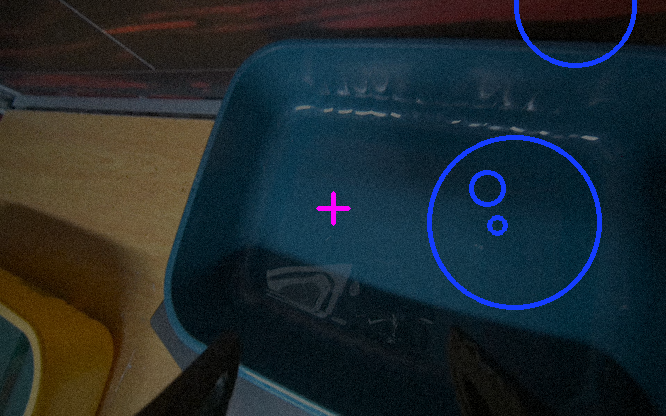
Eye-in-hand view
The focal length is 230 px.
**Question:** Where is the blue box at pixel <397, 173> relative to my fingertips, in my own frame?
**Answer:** 54 millimetres to the right; 12 millimetres up; 158 millimetres forward

